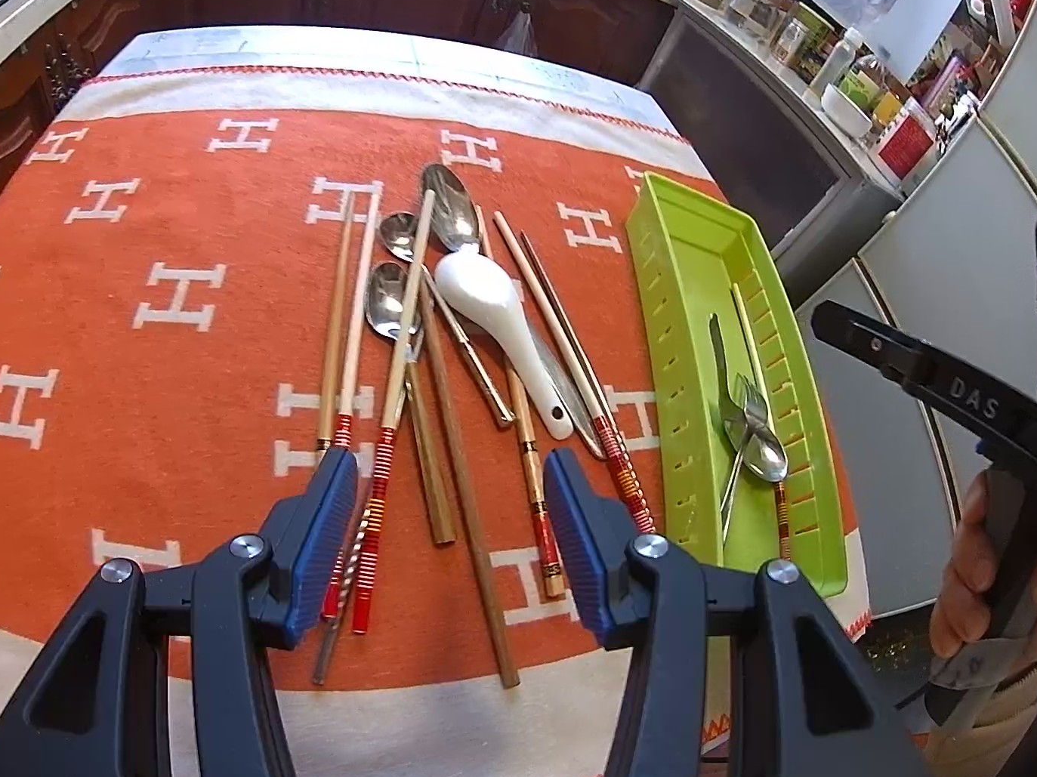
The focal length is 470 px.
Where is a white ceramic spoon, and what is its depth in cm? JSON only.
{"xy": [494, 316], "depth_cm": 24.2}
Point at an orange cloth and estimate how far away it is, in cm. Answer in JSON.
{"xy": [109, 339], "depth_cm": 20.0}
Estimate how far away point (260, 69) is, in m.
0.36
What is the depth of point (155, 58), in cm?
35.3
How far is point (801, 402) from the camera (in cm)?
24.5
